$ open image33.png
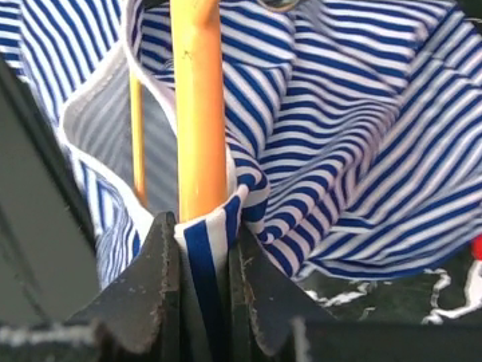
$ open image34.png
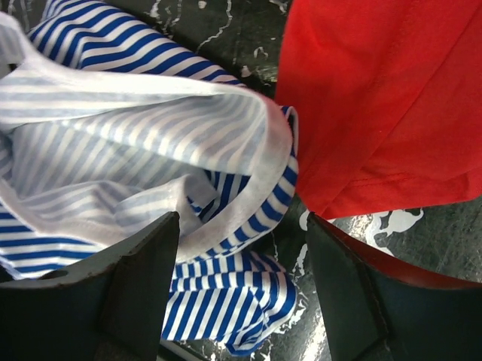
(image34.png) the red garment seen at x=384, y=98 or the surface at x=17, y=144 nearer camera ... the red garment seen at x=384, y=98
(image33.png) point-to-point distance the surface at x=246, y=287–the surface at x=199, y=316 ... 2.2 centimetres
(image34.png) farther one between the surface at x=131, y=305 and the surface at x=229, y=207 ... the surface at x=229, y=207
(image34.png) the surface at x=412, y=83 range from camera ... 12.6 centimetres
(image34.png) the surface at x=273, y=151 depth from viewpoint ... 12.9 centimetres
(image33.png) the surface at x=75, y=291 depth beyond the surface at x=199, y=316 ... 26.8 centimetres
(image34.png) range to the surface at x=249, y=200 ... 13.5 centimetres
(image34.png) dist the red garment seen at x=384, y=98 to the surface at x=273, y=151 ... 5.8 centimetres
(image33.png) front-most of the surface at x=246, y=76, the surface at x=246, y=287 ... the surface at x=246, y=287
